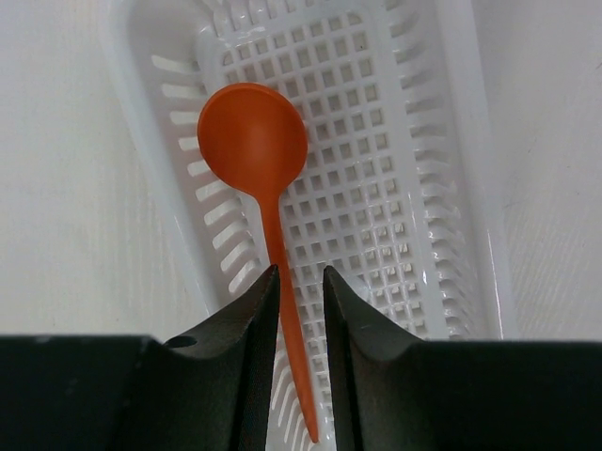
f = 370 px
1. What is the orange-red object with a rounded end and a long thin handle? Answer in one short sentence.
It is a spoon.
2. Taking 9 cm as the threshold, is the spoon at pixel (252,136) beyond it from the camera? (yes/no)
yes
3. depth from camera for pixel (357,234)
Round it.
16 cm
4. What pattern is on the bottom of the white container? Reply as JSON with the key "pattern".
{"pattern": "grid of small squares"}
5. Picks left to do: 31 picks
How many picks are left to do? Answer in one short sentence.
There are 31 picks left to do.
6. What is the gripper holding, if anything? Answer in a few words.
Nothing, as far as can be seen
